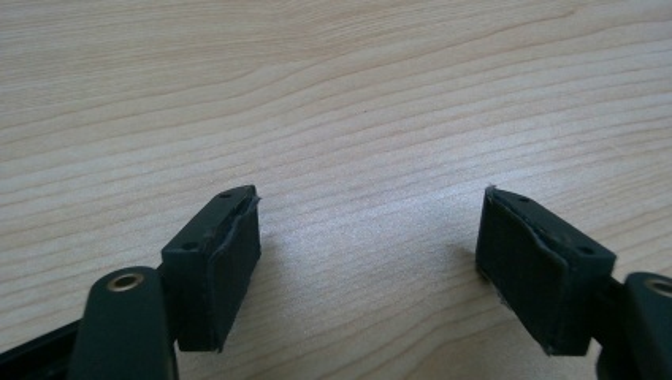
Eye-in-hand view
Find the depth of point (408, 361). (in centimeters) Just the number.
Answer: 9.8
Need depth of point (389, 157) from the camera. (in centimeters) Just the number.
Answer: 12.9
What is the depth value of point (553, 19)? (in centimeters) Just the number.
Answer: 16.8
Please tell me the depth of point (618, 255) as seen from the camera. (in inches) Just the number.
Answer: 4.4
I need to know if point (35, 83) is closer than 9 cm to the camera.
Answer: No.
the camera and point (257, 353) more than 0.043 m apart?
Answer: Yes.
